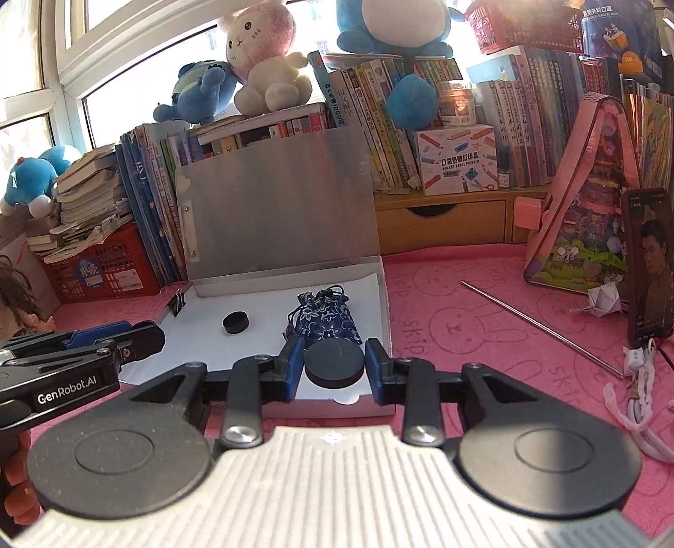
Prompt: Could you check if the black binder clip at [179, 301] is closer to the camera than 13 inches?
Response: No

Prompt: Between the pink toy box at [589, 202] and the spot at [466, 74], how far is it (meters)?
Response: 0.274 meters

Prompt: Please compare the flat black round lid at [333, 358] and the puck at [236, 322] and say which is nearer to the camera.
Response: The flat black round lid

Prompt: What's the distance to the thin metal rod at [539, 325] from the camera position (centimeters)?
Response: 28.2 centimeters

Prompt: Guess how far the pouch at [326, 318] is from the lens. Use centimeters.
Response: 32.3 centimeters

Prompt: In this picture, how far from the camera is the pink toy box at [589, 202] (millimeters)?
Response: 266 millimeters

